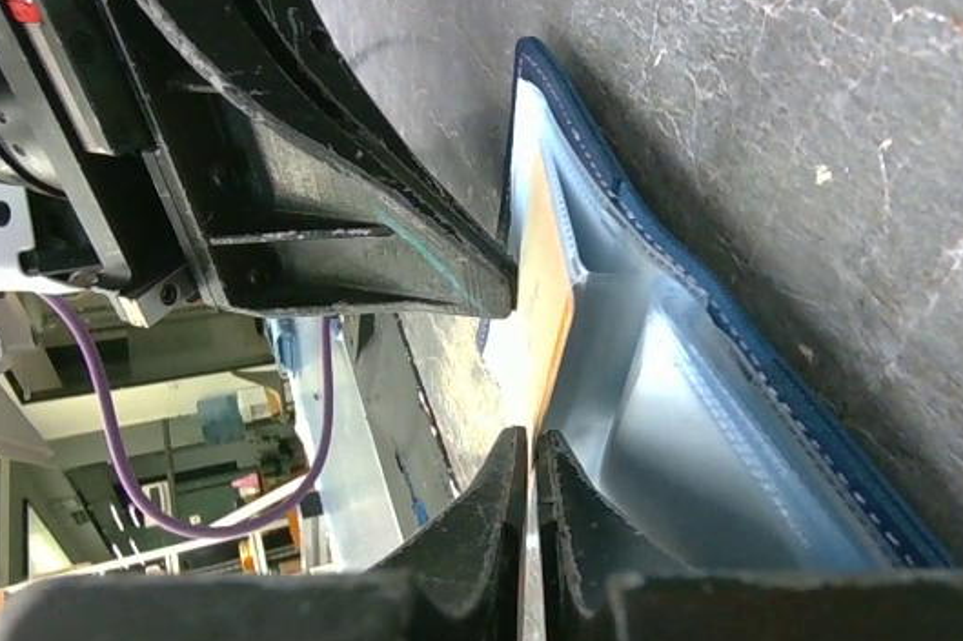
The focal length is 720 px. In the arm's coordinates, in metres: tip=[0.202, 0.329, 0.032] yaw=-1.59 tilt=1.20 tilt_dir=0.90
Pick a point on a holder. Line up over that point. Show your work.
Holder: at (761, 414)
Spot straight below the gripper: (617, 425)
Gap right in the image: about 0.052 m
Gap up in the image: about 0.022 m
Image right, in the arm's axes = (cos(yaw), sin(yaw)) = (cos(-1.59), sin(-1.59)) = (-0.019, -1.000)
Image up, in the arm's axes = (-sin(yaw), cos(yaw)) = (1.000, -0.019)
Move = gap right * image right + gap up * image up = 0.052 * (-0.019, -1.000) + 0.022 * (1.000, -0.019) = (0.021, -0.052) m
Goal = tip + move = (0.202, 0.329) + (0.021, -0.052) = (0.223, 0.277) m
Distance to move = sqrt(0.021^2 + (-0.052)^2) = 0.056 m
Already lined up (within 0.02 m)? 0.056 >= 0.02, so no
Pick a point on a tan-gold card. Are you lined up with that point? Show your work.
Tan-gold card: at (547, 314)
Spot straight below the gripper: (617, 425)
Gap right in the image: about -0.002 m
Gap up in the image: about 0.027 m
Image right, in the arm's axes = (cos(yaw), sin(yaw)) = (cos(-1.59), sin(-1.59)) = (-0.019, -1.000)
Image up, in the arm's axes = (-sin(yaw), cos(yaw)) = (1.000, -0.019)
Move = gap right * image right + gap up * image up = -0.002 * (-0.019, -1.000) + 0.027 * (1.000, -0.019) = (0.027, 0.001) m
Goal = tip + move = (0.202, 0.329) + (0.027, 0.001) = (0.229, 0.330) m
Distance to move = sqrt(0.027^2 + 0.001^2) = 0.027 m
Lined up (within 0.02 m)? 0.027 >= 0.02, so no
